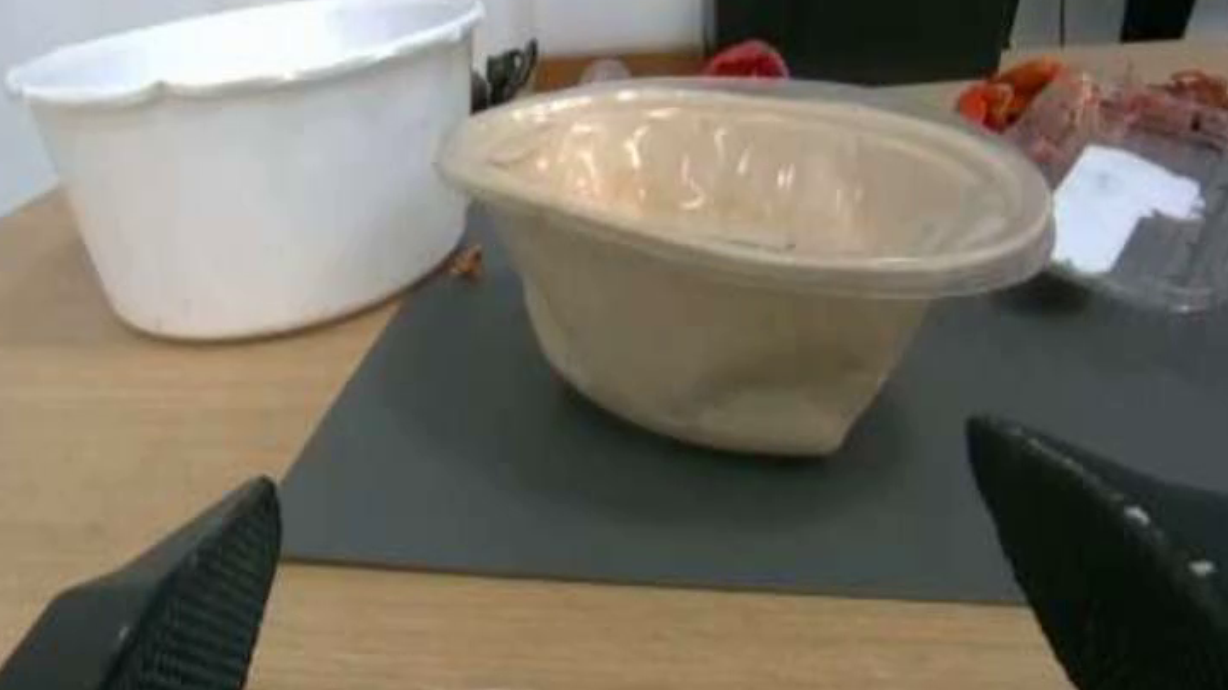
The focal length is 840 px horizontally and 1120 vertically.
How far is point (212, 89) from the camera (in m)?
0.32
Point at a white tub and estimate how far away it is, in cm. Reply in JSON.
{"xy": [245, 152], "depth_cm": 33.6}
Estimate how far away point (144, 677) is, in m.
0.08
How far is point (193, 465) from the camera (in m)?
0.30
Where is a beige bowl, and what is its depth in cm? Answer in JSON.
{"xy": [735, 255], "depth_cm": 21.1}
